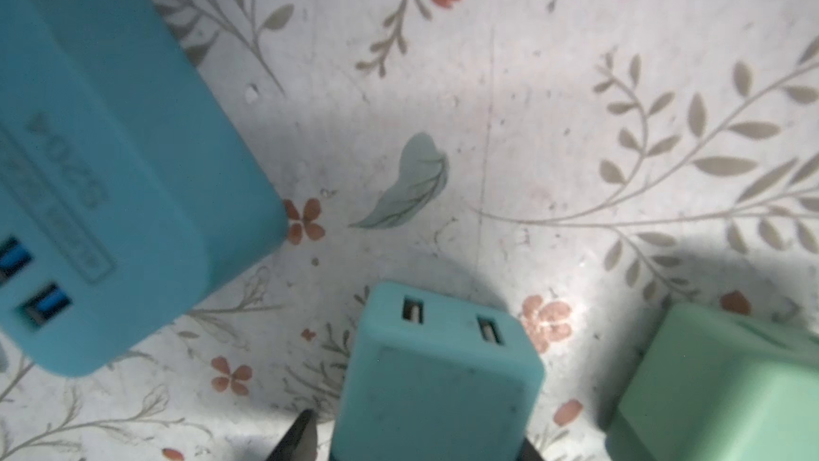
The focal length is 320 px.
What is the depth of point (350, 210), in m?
0.081
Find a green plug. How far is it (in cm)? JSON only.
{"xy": [741, 423], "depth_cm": 6.2}
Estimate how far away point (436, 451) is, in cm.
6.7
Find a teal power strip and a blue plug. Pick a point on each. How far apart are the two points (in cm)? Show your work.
Teal power strip: pixel (94, 159), depth ≈ 5.1 cm
Blue plug: pixel (432, 394), depth ≈ 6.4 cm
Gap across the image ≈ 6.9 cm
Depth gap = 6.4 - 5.1 = 1.3 cm
Straight-line distance = √(gap across the image² + depth gap²) = √(6.9² + 1.3²) = 7.0 cm
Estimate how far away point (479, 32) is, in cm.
6.8
